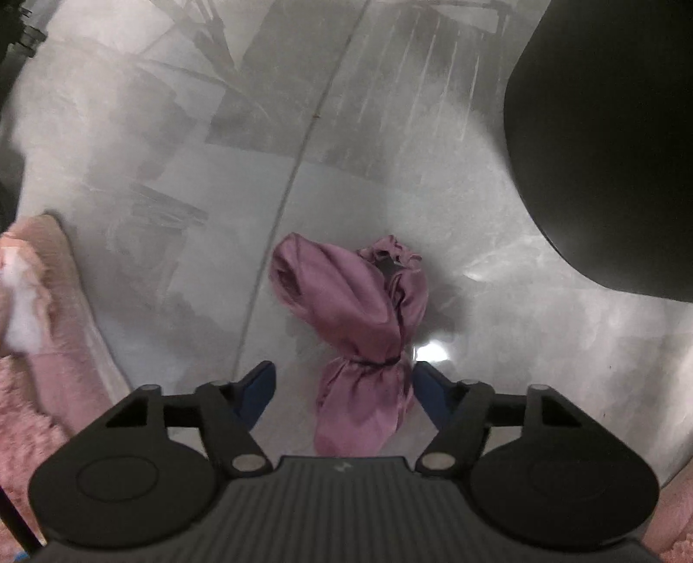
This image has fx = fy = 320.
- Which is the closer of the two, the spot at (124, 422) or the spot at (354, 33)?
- the spot at (124, 422)
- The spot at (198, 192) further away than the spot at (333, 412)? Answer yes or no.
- yes
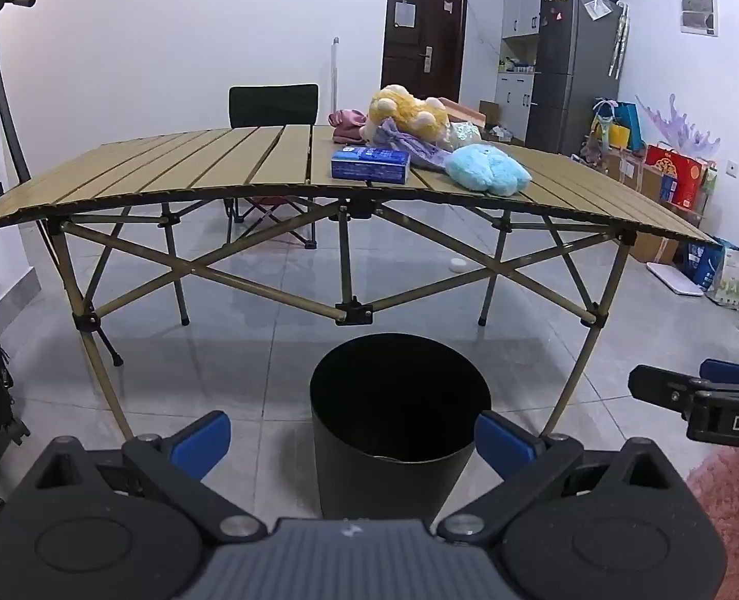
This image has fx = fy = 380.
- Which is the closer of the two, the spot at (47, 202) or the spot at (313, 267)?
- the spot at (47, 202)
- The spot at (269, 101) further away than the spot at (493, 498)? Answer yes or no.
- yes
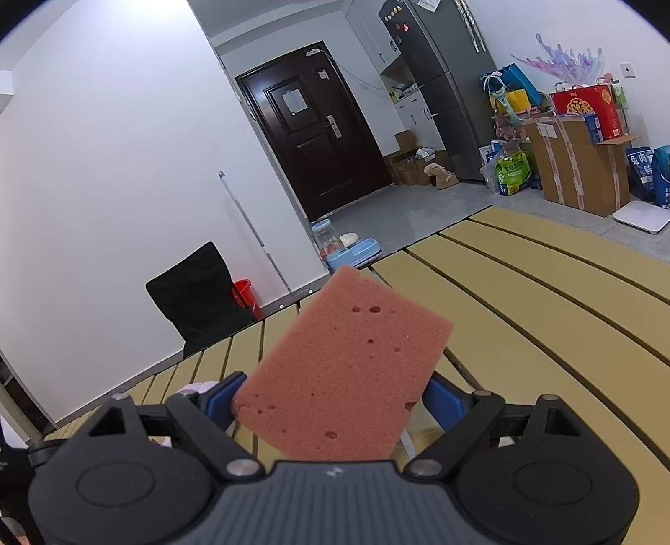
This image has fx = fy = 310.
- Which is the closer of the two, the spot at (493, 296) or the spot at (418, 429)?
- the spot at (418, 429)
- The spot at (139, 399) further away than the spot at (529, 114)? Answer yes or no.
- no
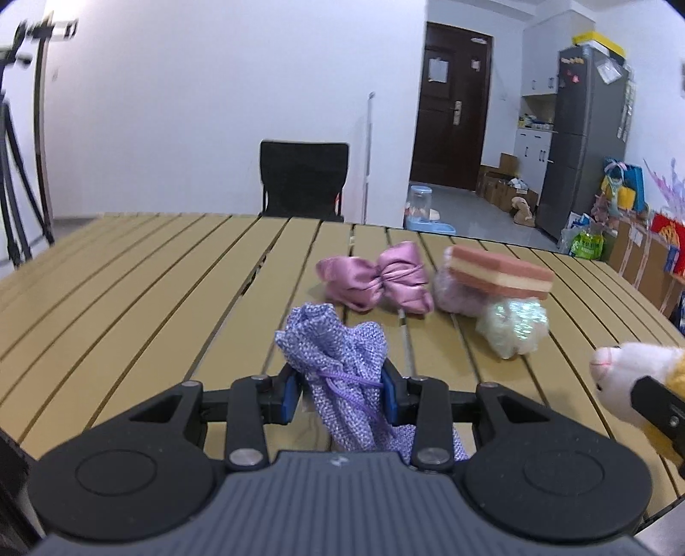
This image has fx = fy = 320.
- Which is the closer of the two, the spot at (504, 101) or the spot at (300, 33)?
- the spot at (300, 33)
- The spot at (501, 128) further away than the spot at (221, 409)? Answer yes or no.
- yes
